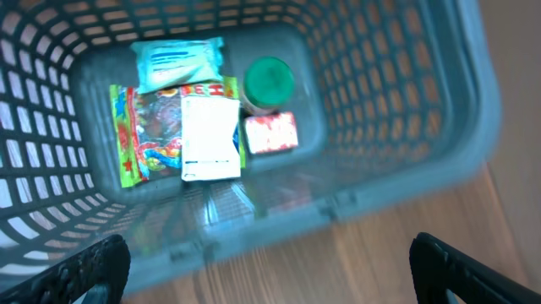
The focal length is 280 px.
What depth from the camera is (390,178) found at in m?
0.204

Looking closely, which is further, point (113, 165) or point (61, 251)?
point (113, 165)

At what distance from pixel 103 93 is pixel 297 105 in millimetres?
290

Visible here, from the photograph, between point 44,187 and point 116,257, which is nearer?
point 116,257

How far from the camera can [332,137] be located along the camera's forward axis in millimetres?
433

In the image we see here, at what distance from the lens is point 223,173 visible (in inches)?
14.81

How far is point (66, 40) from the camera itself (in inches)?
13.22

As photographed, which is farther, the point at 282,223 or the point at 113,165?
the point at 113,165

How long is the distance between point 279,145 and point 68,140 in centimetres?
27.3

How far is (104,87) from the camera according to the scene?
15.29 inches

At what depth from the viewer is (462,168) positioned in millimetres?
210

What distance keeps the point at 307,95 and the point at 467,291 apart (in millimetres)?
408

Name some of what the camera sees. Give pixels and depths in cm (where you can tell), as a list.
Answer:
- white carton (210,138): 37.3 cm
- teal packet (177,62): 37.8 cm
- green-capped bottle (270,80): 36.0 cm
- grey mesh basket (406,190)
- small red box (270,133): 41.2 cm

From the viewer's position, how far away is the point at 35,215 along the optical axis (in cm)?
24.0

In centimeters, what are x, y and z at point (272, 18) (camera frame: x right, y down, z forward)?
(0.2, -21.0, 42.7)

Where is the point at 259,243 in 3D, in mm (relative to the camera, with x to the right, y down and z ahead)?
(-8, 60, 179)

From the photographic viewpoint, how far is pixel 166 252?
0.168 meters

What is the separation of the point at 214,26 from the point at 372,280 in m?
0.509
